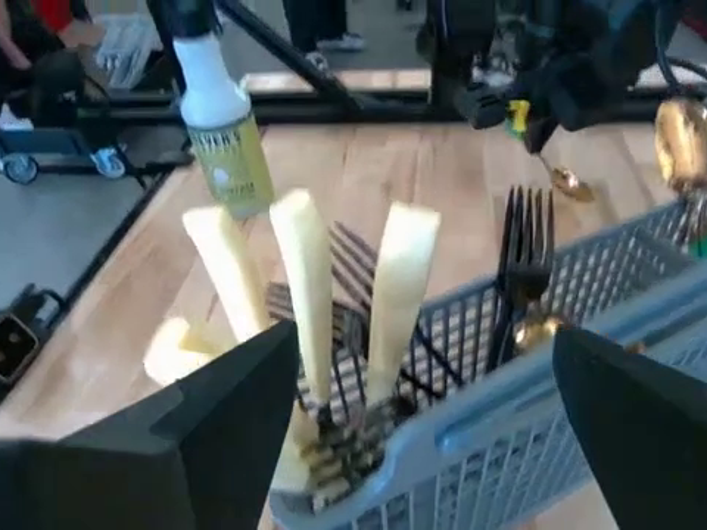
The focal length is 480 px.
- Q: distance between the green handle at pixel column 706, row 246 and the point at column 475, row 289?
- 6.7 inches
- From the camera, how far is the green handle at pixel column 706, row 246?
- 11.6 inches
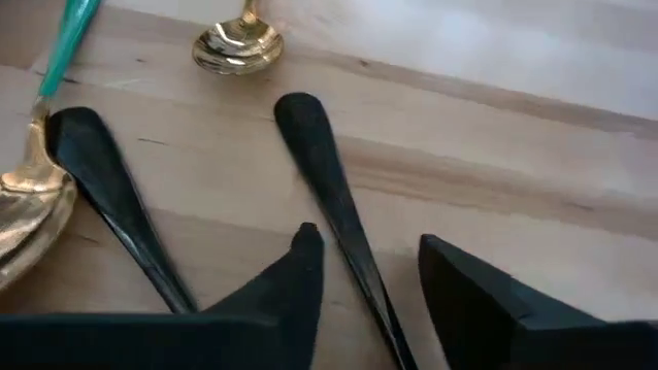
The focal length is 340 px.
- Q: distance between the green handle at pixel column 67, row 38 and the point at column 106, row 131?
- 1.9 inches
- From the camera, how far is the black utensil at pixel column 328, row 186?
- 4.8 inches
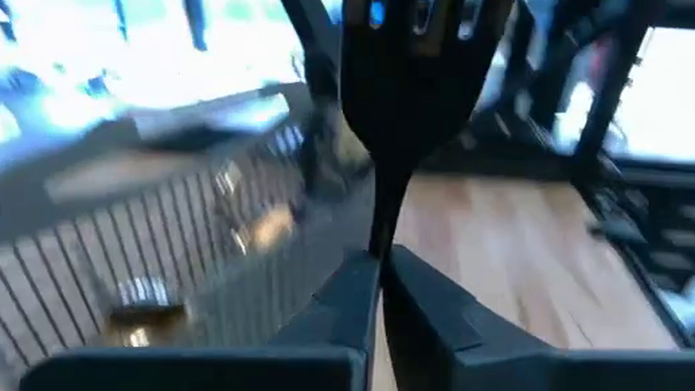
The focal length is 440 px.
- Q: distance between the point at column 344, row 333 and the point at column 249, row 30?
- 134.6 inches
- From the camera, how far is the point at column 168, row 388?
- 1.3 inches
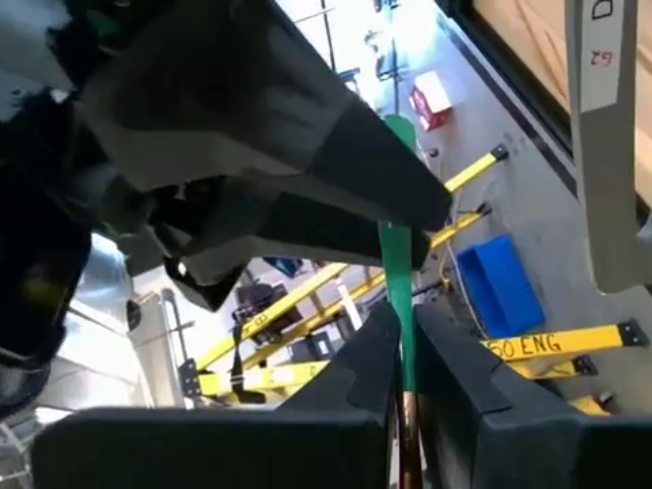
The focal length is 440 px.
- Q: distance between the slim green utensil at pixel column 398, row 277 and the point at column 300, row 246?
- 1.7 inches
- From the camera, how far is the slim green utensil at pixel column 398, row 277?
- 4.0 inches
